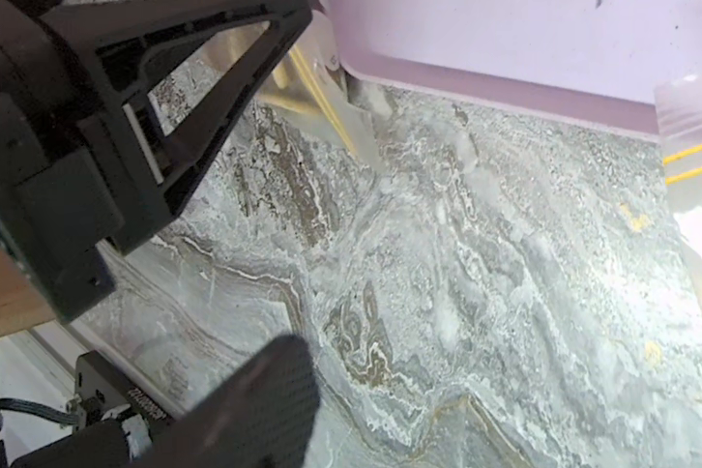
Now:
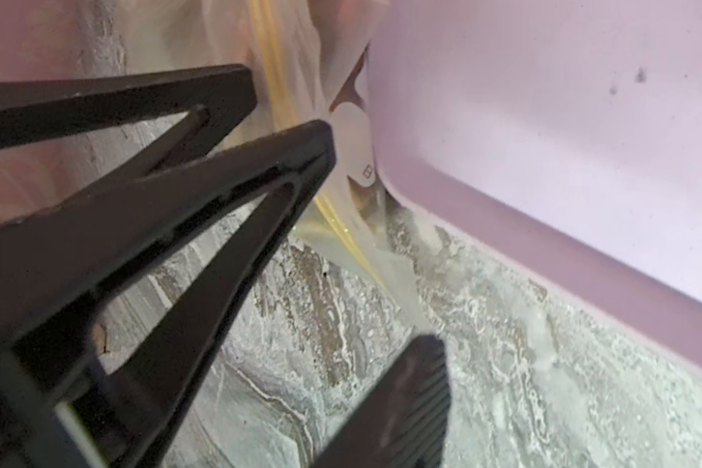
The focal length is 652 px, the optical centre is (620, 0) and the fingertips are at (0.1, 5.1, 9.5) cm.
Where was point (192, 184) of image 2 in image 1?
[207, 1]
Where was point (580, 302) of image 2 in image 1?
[489, 106]
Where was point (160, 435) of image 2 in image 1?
[190, 169]
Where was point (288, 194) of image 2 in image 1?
[274, 35]
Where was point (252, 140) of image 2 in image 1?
out of view
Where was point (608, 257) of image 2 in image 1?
[505, 78]
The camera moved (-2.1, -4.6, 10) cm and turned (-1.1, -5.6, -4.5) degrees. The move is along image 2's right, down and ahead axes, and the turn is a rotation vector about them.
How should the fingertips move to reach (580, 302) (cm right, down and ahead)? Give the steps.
Match in image 1: (489, 106)
Lens distortion: small
With the camera's turn undone = (489, 106) rotated by (1.1, 5.6, 4.5) degrees = (547, 84)
Shift in y = 84 − 302 = -218 px
Pixels from centre = 84 − 0 = 84 px
Depth = (focal length × move down − pixels from centre × move ahead) ÷ shift = (652 × (-4.6) − 84 × 10) ÷ (-218) = (-2999.2 − 840) ÷ (-218) = -3839.2 ÷ (-218) = 17.6 cm
Right of the camera ≈ -1.1 cm
Down from the camera ≈ 7.6 cm
Offset = (right, down, depth) − fingertips = (-1.1, 7.6, 17.6) − (0.1, 5.1, 9.5) = (-1.2, 2.5, 8.1) cm
Between the fingers? no
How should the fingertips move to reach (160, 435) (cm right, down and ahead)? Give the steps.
Match in image 1: (190, 169)
Lens distortion: small
With the camera's turn undone = (190, 169) rotated by (1.1, 5.6, 4.5) degrees = (267, 117)
Shift in y = 117 − 435 = -318 px
Pixels from centre = 117 − 0 = 117 px
Depth = (focal length × move down − pixels from centre × move ahead) ÷ shift = (652 × (-4.6) − 117 × 10) ÷ (-318) = (-2999.2 − 1170) ÷ (-318) = -4169.2 ÷ (-318) = 13.1 cm
Right of the camera ≈ -9.3 cm
Down from the camera ≈ 8.2 cm
Offset = (right, down, depth) − fingertips = (-9.3, 8.2, 13.1) − (0.1, 5.1, 9.5) = (-9.4, 3.1, 3.6) cm
Between the fingers? no
